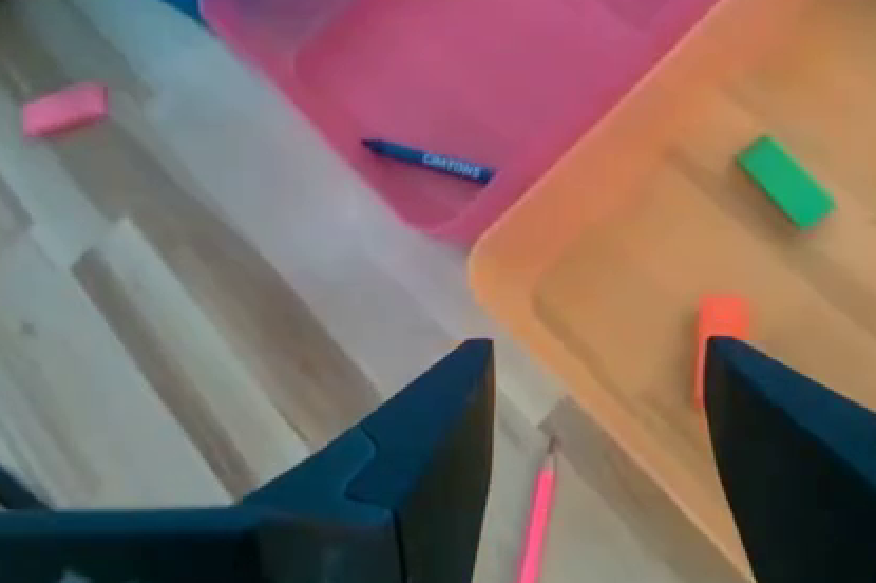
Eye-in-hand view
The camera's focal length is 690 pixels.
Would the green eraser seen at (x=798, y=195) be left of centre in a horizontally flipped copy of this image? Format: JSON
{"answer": "yes"}
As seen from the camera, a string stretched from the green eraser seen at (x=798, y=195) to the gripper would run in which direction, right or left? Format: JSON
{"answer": "left"}
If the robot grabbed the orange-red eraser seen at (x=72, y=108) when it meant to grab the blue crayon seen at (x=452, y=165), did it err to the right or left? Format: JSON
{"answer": "left"}
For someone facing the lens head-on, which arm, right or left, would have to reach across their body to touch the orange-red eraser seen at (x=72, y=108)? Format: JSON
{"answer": "left"}
